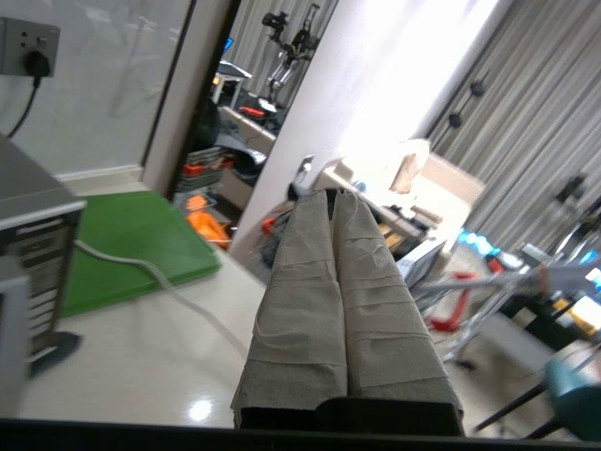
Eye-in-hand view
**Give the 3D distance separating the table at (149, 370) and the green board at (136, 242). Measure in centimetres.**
They're about 31.2 cm apart.

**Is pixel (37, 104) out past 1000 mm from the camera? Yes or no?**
no

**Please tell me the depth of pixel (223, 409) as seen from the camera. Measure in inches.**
About 25.4 in.

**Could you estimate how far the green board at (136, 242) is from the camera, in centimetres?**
Somewhere near 86.5 cm.

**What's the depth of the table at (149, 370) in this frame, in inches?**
Maybe 25.7 in.

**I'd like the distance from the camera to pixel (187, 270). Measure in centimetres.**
The depth is 85.2 cm.

